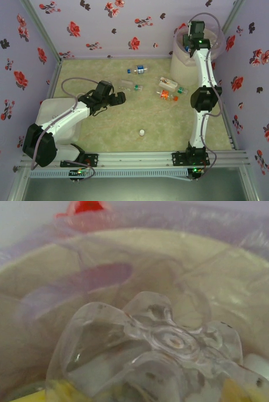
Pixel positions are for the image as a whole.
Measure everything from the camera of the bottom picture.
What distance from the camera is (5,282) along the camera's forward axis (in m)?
0.12

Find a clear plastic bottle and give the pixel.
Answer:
(156, 365)

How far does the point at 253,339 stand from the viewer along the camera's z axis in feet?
0.65

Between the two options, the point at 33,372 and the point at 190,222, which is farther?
the point at 33,372

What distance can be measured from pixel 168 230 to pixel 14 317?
112 mm

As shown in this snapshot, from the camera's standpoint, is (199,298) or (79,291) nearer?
(79,291)

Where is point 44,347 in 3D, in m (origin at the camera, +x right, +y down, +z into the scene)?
(-0.071, 0.036, 0.178)

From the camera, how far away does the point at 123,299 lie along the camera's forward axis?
20.6 cm

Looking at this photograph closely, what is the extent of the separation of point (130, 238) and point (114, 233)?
13mm

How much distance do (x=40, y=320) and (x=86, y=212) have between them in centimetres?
10.8

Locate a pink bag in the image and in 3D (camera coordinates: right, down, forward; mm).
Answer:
[199,238], at (46, -45, 157)

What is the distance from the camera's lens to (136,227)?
15.3 cm

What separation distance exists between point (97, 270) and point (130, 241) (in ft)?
0.10

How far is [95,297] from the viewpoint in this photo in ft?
0.62

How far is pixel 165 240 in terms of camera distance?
160 millimetres

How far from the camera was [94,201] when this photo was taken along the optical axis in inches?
7.96

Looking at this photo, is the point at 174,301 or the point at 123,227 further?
the point at 174,301

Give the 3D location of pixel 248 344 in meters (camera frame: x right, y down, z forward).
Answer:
(0.105, 0.040, 0.204)

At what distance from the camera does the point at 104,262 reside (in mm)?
162
